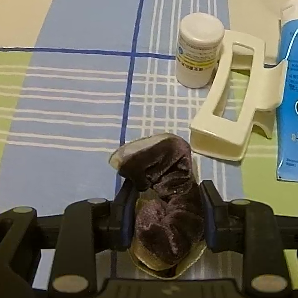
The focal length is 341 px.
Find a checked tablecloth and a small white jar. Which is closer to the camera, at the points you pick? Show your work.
Checked tablecloth: pixel (97, 7), depth ~ 26.5 cm
Small white jar: pixel (200, 50), depth ~ 20.1 cm
Comparison: 20.1 < 26.5
Closer: small white jar
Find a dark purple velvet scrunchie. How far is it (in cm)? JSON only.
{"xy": [168, 191], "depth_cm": 13.6}
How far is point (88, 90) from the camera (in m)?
0.22
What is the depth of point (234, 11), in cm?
27.3
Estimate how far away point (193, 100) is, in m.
0.23
